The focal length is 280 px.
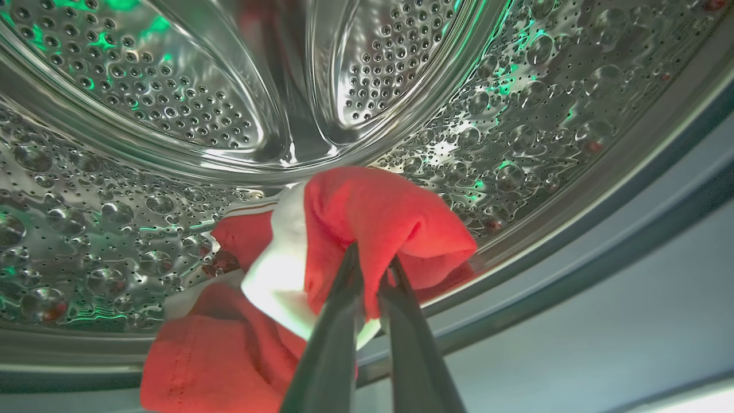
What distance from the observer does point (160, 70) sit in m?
0.246

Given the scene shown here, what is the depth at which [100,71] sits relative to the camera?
0.221 meters

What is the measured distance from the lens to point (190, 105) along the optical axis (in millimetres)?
275

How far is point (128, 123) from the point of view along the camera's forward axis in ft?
0.836

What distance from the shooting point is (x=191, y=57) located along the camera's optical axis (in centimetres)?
25.2

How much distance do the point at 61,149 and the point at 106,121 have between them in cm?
4.2

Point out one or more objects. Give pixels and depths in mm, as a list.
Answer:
- perforated steel drum (144, 104): 254 mm

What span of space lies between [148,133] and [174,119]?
0.027 meters

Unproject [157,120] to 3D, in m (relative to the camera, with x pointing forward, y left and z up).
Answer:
(0.267, 0.203, 0.080)

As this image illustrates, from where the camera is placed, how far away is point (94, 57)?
21.4cm

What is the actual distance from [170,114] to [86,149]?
7.6cm

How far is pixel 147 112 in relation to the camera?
0.259 metres

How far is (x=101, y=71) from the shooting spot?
0.222 meters

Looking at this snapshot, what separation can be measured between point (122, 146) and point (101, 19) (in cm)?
10.8

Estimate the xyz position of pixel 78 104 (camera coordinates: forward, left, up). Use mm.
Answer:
(223, 243, 83)

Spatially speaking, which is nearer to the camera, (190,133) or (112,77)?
(112,77)
